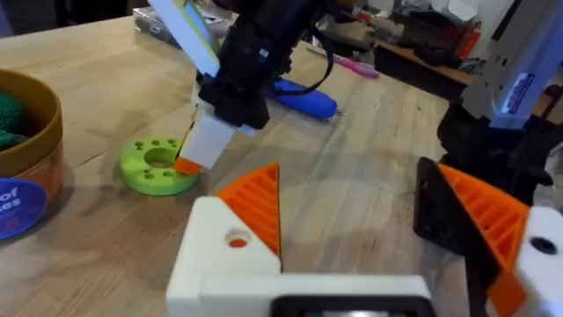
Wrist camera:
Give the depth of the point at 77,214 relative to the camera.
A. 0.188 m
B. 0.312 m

B

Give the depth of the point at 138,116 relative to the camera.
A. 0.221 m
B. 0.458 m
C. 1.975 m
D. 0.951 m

B

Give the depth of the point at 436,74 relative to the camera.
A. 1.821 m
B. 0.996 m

A

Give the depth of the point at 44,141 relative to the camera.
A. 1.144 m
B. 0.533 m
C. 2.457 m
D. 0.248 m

D

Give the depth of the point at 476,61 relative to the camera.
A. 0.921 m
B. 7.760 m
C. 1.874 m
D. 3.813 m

C

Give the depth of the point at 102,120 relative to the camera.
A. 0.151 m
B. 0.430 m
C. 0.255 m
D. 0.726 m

B

